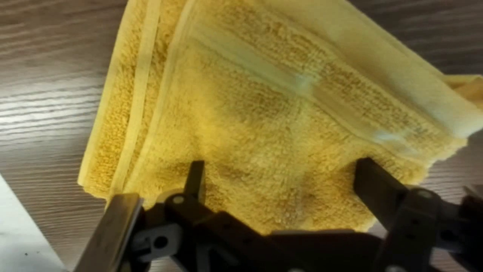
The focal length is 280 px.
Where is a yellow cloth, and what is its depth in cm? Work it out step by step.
Position in the image: (270, 88)
Edges: (107, 75), (458, 149)
Size in pixels = sqrt((458 - 107)^2 + (149 - 75)^2) = 359 px
Actual size: about 17.7 cm
Distance = focal length * actual size / size in pixels = 280 * 17.7 / 359 = 13.8 cm
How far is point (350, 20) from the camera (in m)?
0.124
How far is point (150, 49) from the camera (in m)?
0.131
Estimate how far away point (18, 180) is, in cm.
20.6
